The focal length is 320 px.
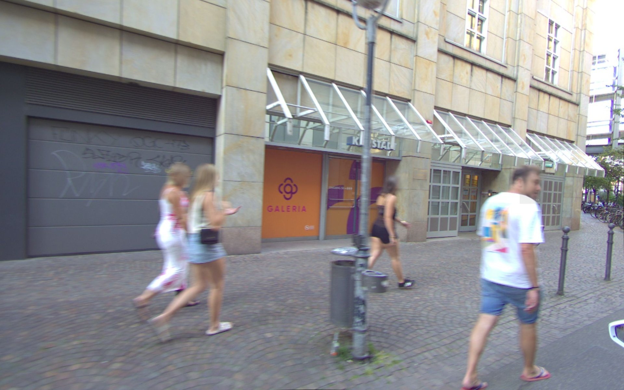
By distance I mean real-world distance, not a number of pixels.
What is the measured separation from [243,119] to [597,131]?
3046 cm

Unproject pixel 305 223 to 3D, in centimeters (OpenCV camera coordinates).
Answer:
(-25, 66, 858)

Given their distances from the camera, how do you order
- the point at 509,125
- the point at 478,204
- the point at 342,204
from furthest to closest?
the point at 509,125 → the point at 342,204 → the point at 478,204

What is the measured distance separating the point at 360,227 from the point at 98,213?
5350mm

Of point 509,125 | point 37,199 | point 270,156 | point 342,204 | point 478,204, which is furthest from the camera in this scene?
point 509,125

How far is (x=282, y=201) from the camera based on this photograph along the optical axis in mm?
8210

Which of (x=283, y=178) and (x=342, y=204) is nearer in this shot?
(x=283, y=178)

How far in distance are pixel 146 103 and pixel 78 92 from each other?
105 cm

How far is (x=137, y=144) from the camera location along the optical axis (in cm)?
620

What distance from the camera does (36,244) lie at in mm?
5488

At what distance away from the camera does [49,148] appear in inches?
218

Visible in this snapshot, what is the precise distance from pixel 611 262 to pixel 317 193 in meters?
7.31

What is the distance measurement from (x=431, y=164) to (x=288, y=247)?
5178 millimetres

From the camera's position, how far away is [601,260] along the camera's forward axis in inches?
303

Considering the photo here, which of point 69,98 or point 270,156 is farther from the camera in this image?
point 270,156

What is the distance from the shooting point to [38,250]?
18.2ft

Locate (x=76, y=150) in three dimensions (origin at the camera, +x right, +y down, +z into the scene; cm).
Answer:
(-426, -81, 572)

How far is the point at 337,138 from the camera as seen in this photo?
816 cm

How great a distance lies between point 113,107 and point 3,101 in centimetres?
150

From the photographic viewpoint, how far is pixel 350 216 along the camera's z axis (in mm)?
9365

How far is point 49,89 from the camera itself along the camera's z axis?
538cm

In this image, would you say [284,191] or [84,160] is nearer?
[84,160]

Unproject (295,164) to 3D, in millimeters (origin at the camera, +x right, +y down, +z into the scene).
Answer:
(-495, -808, 8331)
